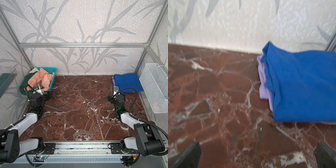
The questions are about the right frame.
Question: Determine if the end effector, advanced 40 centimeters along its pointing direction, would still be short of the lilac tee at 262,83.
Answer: nope

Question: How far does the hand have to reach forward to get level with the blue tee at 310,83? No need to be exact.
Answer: About 23 centimeters, forward only.

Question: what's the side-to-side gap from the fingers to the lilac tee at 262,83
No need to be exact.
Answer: It's 2 centimeters right.

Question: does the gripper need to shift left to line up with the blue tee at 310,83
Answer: nope

